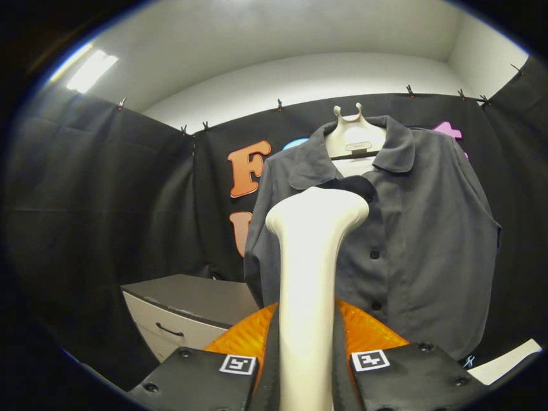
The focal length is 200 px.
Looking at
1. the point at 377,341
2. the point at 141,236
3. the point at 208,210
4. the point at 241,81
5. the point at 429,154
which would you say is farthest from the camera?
the point at 241,81

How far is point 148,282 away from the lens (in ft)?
1.956

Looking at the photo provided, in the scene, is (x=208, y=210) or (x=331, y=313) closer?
(x=331, y=313)

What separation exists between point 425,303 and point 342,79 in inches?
73.27

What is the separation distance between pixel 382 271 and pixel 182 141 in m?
1.343

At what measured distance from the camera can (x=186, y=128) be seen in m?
1.247

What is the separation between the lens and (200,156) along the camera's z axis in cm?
125.7

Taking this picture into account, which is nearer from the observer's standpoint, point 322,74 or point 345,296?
point 345,296

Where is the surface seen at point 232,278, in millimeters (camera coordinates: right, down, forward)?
(-273, 520, 1193)

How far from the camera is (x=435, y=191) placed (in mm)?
243

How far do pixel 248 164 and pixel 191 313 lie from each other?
3.069 ft

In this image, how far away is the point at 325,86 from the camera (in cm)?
139.5

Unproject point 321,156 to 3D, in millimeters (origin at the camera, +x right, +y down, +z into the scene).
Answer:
(78, -95, 328)

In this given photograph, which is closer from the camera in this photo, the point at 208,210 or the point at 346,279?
the point at 346,279

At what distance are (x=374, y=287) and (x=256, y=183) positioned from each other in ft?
3.060

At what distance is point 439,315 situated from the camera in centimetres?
18.7

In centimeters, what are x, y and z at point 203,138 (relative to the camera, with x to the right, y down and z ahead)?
(-49.3, -51.7, 126.5)

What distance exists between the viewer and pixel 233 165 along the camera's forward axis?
1.174 m

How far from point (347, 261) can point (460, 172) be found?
0.831ft

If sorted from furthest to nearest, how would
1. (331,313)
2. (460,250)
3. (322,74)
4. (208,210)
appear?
(322,74)
(208,210)
(460,250)
(331,313)

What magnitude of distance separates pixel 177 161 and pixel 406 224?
1.252m

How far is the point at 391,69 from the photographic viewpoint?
3.943ft

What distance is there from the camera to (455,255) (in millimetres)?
203
